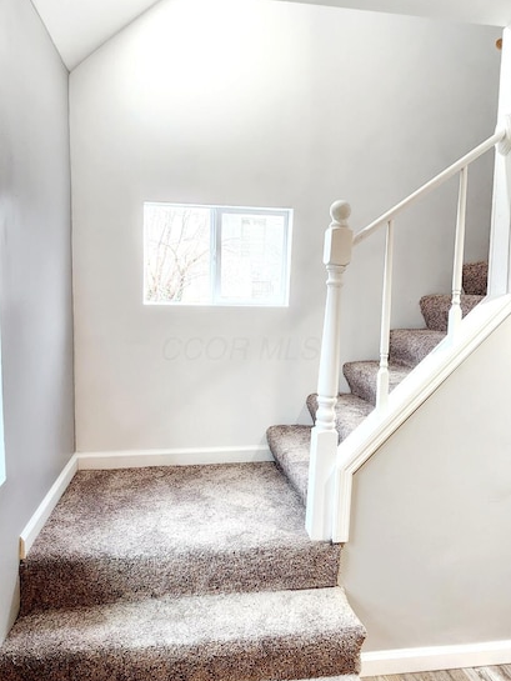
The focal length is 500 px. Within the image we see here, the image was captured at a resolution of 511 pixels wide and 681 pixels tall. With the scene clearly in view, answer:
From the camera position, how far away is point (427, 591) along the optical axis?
2022 mm

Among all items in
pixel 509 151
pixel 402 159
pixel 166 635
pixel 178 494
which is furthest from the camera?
pixel 402 159

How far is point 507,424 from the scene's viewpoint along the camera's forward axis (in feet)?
6.56

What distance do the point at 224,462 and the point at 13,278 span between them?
5.20 feet

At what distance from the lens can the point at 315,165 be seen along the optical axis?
105 inches

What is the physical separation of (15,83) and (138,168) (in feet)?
2.92

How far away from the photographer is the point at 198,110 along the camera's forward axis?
253 centimetres

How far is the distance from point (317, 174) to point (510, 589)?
2.13 metres

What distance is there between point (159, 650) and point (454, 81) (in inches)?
121

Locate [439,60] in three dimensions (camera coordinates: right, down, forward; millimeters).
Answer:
(1001, -1530, 2795)

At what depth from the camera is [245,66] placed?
255 centimetres

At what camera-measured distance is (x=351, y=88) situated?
267 cm

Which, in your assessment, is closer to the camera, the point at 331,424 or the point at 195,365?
the point at 331,424

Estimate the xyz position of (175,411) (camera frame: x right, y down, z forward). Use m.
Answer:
(-0.44, 0.39, 2.70)

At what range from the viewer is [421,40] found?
276 centimetres

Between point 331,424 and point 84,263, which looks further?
point 84,263

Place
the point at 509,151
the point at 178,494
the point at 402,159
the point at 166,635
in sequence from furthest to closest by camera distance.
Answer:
the point at 402,159 → the point at 178,494 → the point at 509,151 → the point at 166,635

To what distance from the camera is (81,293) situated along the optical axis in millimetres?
2548

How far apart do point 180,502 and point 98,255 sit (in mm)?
1299

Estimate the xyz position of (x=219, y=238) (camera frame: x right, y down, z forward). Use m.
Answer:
(-0.20, -0.54, 2.67)

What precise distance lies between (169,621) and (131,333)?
4.62 ft

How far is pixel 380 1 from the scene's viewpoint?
1.84 m

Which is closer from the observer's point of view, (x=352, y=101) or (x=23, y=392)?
(x=23, y=392)
